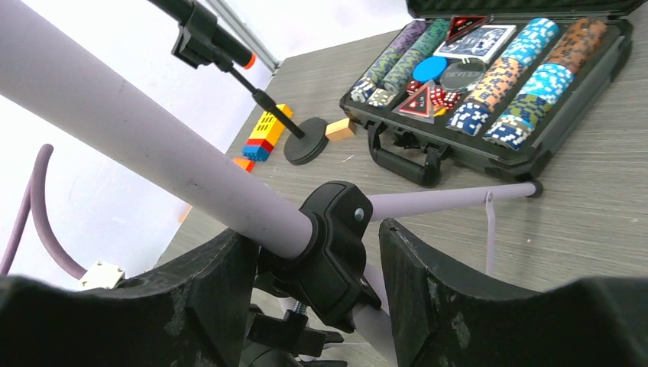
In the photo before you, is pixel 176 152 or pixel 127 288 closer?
pixel 127 288

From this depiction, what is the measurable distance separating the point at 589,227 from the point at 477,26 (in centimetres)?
31.0

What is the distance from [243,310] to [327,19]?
800 millimetres

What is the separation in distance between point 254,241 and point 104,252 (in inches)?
32.66

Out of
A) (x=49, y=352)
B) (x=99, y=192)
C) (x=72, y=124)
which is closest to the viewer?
(x=49, y=352)

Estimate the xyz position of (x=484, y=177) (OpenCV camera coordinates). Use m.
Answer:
(0.197, -0.008, 0.409)

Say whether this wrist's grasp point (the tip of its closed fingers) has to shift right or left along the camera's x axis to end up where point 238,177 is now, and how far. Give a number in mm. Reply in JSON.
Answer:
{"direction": "left", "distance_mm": 27}

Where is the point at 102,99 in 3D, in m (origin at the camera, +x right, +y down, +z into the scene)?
(-0.058, -0.022, 0.085)

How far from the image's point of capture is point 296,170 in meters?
0.646

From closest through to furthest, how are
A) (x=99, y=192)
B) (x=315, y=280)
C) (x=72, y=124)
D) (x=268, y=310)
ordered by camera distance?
(x=72, y=124)
(x=315, y=280)
(x=268, y=310)
(x=99, y=192)

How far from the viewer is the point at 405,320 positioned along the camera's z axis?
0.322 ft

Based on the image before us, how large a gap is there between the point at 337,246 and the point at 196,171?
0.214 ft

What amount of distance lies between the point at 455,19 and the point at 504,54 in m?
0.135

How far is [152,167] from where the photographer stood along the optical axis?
9.7 centimetres

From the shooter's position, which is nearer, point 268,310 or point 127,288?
point 127,288

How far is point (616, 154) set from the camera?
0.336 metres

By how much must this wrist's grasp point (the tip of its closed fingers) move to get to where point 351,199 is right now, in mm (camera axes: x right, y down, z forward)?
(15, -10, 5)

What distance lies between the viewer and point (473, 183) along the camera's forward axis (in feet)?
1.357

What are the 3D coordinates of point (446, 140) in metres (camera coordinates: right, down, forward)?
(0.146, -0.053, 0.399)

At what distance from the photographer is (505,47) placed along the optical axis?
426 mm

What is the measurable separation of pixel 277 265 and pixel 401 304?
5.7cm

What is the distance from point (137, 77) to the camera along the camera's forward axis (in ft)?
2.568

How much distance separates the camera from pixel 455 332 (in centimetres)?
6.2

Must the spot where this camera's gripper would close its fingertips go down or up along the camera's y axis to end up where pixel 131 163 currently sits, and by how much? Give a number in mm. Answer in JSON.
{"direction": "up", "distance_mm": 23}

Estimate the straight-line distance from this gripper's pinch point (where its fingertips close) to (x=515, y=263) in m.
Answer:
0.282

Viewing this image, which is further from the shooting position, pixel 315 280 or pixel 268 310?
pixel 268 310

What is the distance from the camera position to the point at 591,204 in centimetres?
32.6
